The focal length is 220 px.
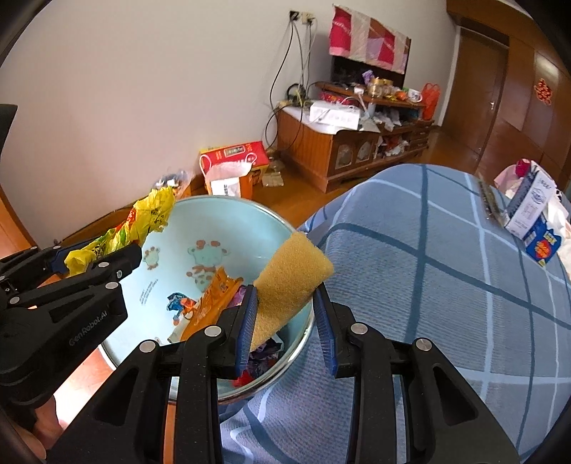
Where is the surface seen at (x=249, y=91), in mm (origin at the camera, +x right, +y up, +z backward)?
(-189, 810, -1058)

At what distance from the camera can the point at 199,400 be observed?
1.73 inches

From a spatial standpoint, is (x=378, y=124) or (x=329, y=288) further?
(x=378, y=124)

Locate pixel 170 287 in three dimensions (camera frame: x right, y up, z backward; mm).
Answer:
(-165, -77, -289)

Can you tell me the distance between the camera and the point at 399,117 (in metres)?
1.32

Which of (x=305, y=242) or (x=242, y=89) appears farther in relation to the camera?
(x=242, y=89)

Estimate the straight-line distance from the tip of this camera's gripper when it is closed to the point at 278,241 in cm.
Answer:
11.0

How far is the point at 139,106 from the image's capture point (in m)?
0.78

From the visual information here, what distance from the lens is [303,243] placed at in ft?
0.37

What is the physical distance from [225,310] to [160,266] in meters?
0.22

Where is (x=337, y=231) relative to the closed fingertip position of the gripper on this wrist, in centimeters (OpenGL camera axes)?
(5.1, 3.9, -7.8)

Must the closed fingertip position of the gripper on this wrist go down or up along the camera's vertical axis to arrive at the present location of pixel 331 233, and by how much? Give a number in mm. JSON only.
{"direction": "up", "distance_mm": 37}

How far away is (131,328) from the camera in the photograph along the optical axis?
0.19 meters

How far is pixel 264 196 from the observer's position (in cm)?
121.2

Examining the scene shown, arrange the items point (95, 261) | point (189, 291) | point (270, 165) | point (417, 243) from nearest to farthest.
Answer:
1. point (95, 261)
2. point (417, 243)
3. point (189, 291)
4. point (270, 165)

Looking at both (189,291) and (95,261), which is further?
(189,291)

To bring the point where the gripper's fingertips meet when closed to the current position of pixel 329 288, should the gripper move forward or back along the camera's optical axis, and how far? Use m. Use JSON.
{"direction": "forward", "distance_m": 0.033}

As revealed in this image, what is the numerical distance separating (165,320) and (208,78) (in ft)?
3.71

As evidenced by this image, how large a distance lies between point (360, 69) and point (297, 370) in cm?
165.3

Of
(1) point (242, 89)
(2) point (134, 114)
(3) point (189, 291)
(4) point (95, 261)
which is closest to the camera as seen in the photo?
(4) point (95, 261)

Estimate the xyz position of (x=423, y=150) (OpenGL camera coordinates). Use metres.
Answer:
(1.401, 0.841, -1.759)

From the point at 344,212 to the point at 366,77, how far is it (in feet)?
4.80

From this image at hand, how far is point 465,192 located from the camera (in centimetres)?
27.7

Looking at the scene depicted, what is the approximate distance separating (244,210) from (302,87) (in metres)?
1.32

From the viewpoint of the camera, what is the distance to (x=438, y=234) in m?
0.21

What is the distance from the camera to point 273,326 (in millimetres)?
119

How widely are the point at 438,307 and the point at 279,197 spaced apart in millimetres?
1107
